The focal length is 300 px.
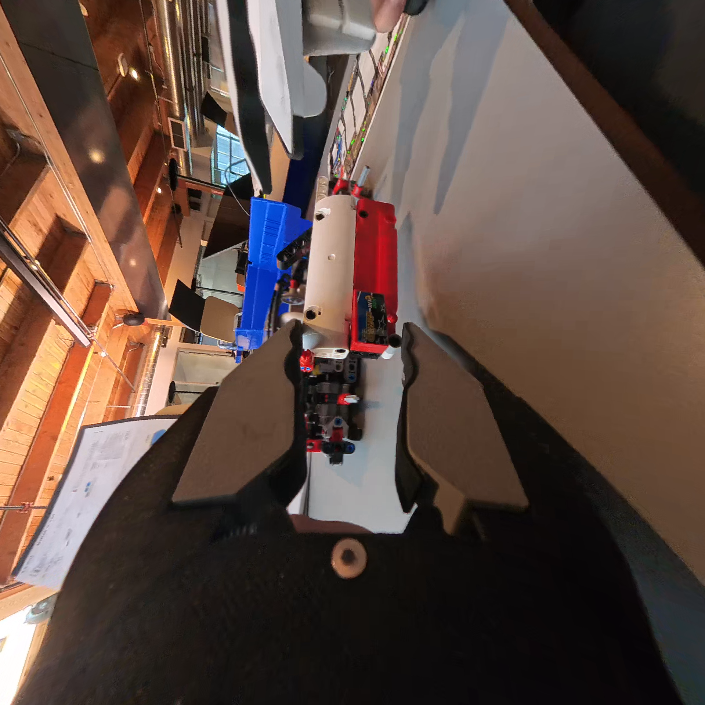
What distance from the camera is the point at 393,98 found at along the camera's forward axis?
228 mm

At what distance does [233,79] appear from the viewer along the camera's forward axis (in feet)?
0.545

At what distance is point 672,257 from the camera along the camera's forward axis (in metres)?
0.064

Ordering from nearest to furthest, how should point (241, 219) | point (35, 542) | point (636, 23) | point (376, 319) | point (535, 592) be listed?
point (535, 592) → point (636, 23) → point (376, 319) → point (35, 542) → point (241, 219)

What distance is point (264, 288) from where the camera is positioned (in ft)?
2.358

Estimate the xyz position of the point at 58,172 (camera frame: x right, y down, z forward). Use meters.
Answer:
(-3.718, -2.286, 3.746)

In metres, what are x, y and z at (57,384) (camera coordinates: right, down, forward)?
(-4.634, 0.504, 4.640)

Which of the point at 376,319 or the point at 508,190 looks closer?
the point at 508,190

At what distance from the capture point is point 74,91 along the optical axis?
3.112 metres

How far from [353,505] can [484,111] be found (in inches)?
9.23

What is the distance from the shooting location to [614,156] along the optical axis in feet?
0.257

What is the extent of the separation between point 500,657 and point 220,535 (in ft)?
0.161

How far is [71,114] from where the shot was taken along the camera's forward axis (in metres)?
3.255

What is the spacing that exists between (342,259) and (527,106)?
0.093 meters

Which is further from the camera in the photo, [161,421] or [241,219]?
[241,219]

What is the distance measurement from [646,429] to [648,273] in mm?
36

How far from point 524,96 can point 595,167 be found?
0.050 metres

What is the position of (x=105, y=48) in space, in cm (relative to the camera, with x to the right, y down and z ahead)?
(-334.0, -410.9, 399.5)

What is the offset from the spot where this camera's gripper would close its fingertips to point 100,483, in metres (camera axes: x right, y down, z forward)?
(-0.489, 0.269, 0.421)

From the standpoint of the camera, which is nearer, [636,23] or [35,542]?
[636,23]

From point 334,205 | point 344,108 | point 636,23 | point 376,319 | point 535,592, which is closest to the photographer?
point 535,592

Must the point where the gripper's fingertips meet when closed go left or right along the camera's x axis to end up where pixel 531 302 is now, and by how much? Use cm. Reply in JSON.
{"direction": "right", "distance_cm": 5.8}

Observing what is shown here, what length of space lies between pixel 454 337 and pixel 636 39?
96 millimetres

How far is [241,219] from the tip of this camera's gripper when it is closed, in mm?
921

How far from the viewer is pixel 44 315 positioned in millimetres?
3977

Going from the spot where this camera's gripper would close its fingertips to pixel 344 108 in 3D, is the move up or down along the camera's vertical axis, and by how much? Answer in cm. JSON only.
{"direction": "up", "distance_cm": 29.0}

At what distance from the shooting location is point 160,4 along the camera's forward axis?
4.608 m
